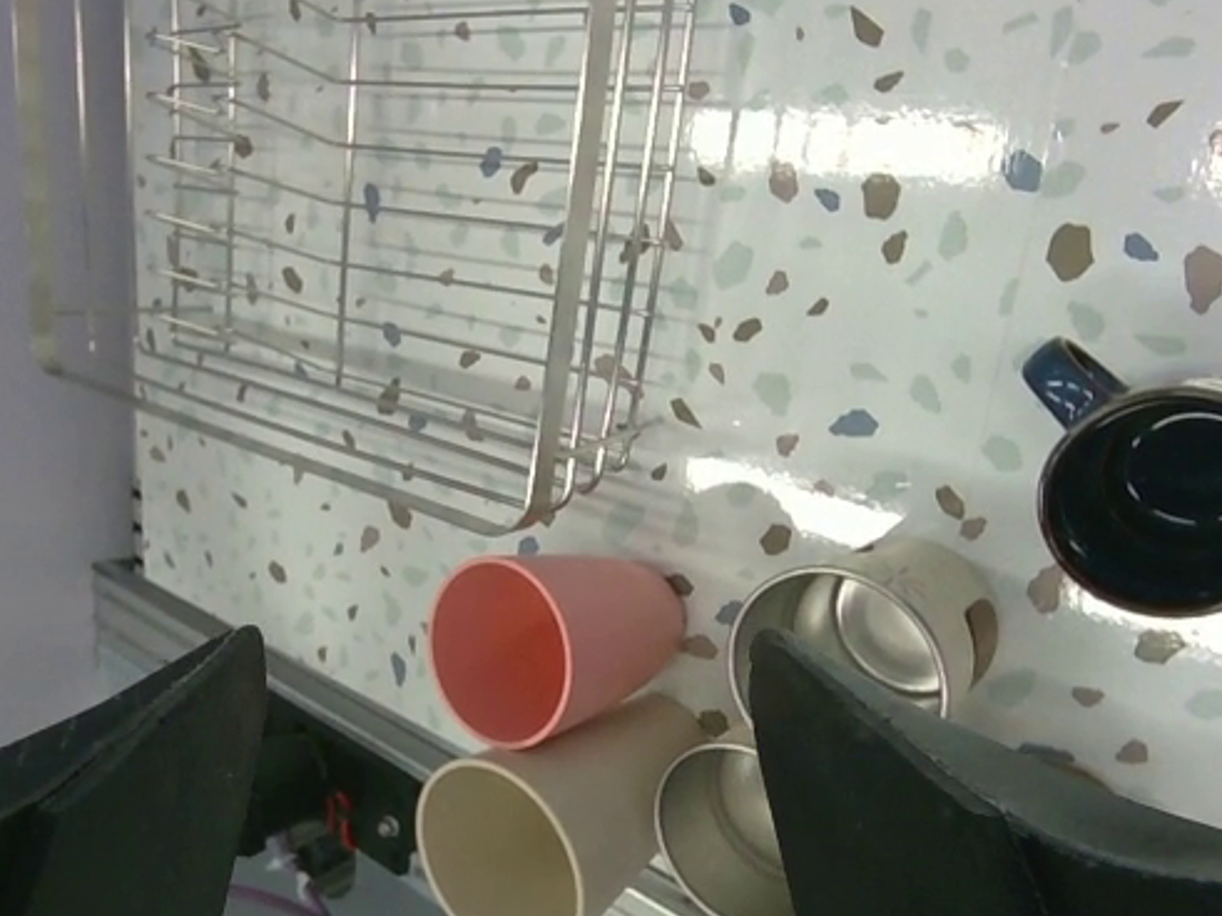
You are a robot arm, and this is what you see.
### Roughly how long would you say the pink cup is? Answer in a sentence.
At its longest, the pink cup measures roughly 11.3cm.

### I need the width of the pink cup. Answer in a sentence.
The pink cup is roughly 7.1cm across.

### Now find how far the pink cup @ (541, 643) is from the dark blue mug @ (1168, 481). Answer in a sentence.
Measured point to point, the dark blue mug @ (1168, 481) and the pink cup @ (541, 643) are 25.0cm apart.

